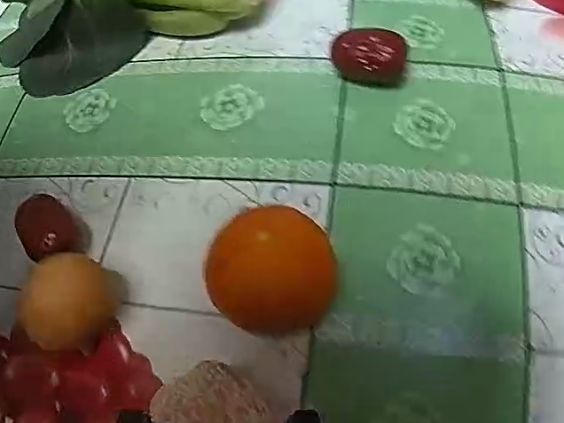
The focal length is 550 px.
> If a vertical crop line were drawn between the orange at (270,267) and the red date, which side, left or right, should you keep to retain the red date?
left
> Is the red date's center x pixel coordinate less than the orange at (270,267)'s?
yes
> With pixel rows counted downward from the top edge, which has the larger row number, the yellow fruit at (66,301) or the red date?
the yellow fruit
